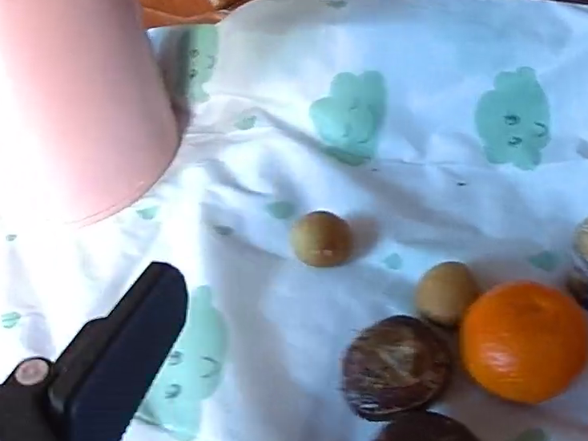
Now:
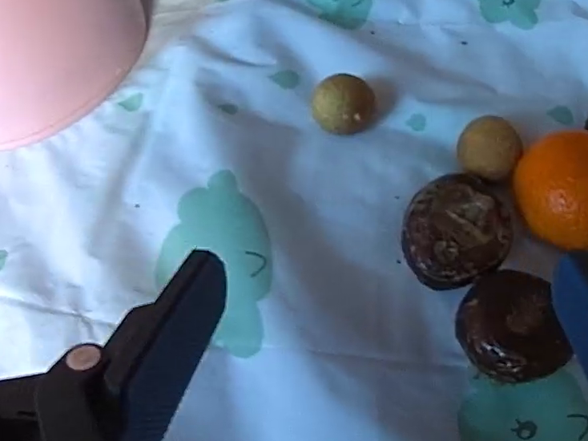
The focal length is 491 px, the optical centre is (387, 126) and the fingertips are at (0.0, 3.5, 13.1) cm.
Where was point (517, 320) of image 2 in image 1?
out of view
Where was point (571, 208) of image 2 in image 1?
[502, 362]
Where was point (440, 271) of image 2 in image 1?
[365, 403]
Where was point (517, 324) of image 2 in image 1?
out of view
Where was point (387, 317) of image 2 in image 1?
[313, 435]
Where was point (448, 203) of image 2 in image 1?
[382, 343]
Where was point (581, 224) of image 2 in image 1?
[512, 377]
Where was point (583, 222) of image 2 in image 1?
[514, 376]
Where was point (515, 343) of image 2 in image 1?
out of view
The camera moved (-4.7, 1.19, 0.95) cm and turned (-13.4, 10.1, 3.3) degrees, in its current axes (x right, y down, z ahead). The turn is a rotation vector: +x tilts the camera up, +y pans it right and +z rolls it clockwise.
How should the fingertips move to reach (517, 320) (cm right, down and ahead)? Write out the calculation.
In image 1: out of view, so can't triangulate
Estimated depth: about 12.9 cm
Right of the camera: about 3.7 cm
Down from the camera: about 5.5 cm
Offset = (right, down, depth) - fingertips = (3.7, 5.5, 12.9) - (0.0, 3.5, 13.1) = (3.7, 2.0, -0.2) cm
Between the fingers? no
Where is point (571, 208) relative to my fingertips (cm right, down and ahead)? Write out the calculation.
In image 1: (502, 362)
Lens distortion: large, but it mostly cancels out here
Without the rotation = (502, 362) rotated by (13.4, -10.1, -3.3) degrees = (417, 225)
Disparity in x = 417 - 571 = -154 px
Pixels from centre = 417 - 387 = 30 px
Depth = (focal length * move right - pixels from centre * move ahead) / disparity = (491 * (-4.7) - 30 * 0.95) / (-154) = (-2307.7 - 28.5) / (-154) = -2336.2 / (-154) = 15.2 cm
Right of the camera: about 6.1 cm
Down from the camera: about 2.7 cm
Offset = (right, down, depth) - fingertips = (6.1, 2.7, 15.2) - (0.0, 3.5, 13.1) = (6.1, -0.8, 2.1) cm
Between the fingers? no
